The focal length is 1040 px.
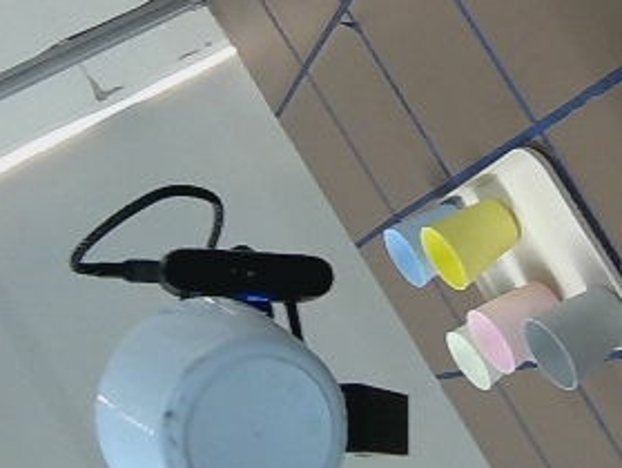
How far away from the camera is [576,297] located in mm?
978

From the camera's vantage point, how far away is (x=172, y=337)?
0.409 meters

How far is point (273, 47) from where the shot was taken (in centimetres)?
148.4

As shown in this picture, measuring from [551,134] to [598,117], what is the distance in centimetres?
8.5

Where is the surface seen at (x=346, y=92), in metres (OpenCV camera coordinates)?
(0.045, -0.181, 1.320)

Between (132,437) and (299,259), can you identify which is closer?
(132,437)

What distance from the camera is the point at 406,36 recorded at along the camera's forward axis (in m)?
1.083

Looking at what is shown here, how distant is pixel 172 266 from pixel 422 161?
0.723m

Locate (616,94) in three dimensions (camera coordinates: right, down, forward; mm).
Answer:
(243, -111, 803)

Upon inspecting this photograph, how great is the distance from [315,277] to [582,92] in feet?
1.304

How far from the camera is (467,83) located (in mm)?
1015

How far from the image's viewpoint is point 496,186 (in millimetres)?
1071

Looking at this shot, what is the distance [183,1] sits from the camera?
1.630 m

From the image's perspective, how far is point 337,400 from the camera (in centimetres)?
38.4

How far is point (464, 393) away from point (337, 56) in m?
0.547

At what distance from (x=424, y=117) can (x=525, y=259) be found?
194 millimetres

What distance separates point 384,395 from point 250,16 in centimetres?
109.9

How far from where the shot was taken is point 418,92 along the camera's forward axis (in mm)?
1129

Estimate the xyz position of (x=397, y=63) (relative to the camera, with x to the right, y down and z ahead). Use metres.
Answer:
(0.096, -0.188, 1.134)
